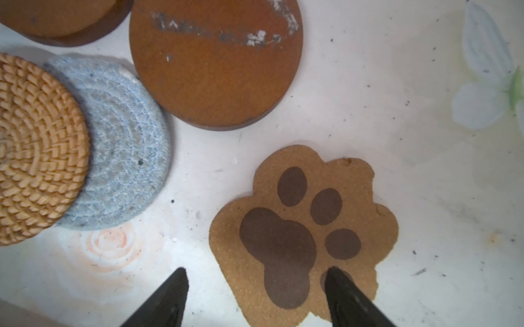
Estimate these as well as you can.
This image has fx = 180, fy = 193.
### In the image from the wrist camera, what shift lines the gripper up on the brown paw-shaped cork coaster at (297, 226)?
A) right: 29 millimeters, up: 1 millimeter
B) left: 29 millimeters, up: 1 millimeter
A)

### what depth is the brown paw-shaped cork coaster at (297, 226) at
A) 45 millimeters
B) 75 millimeters
C) 207 millimeters
D) 125 millimeters
D)

